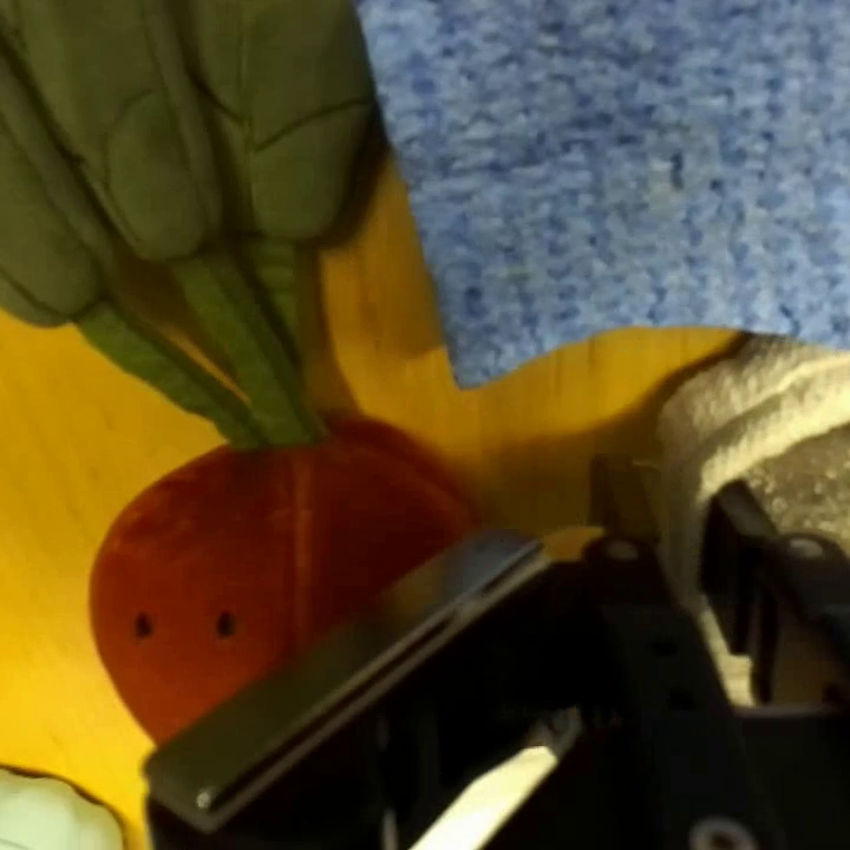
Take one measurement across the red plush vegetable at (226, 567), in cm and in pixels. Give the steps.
Real size ~ 7.1 cm
Endpoints: (99, 653), (414, 442)
Size in the image = sqrt((414 - 99)**2 + (653 - 442)**2) = 379 px
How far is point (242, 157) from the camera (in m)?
0.122
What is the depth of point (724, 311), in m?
0.138
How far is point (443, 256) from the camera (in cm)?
13.3
